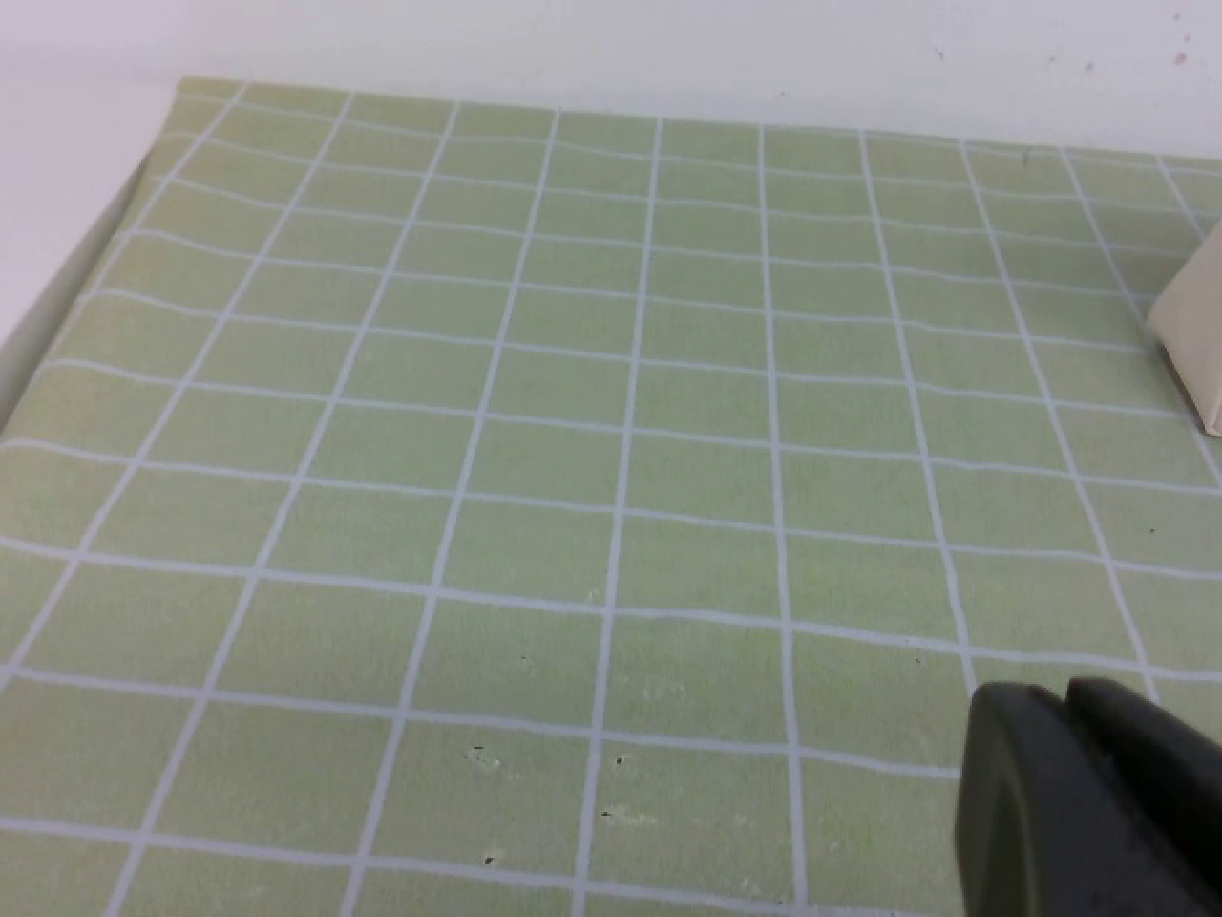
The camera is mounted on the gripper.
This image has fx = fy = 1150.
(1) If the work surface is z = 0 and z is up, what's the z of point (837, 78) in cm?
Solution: 2.3
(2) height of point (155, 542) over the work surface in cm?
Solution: 0.0
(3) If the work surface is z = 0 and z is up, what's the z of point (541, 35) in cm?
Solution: 3.4
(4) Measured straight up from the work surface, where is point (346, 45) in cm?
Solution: 2.2
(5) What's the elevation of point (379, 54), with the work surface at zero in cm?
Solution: 1.8
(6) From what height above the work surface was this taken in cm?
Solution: 24.4
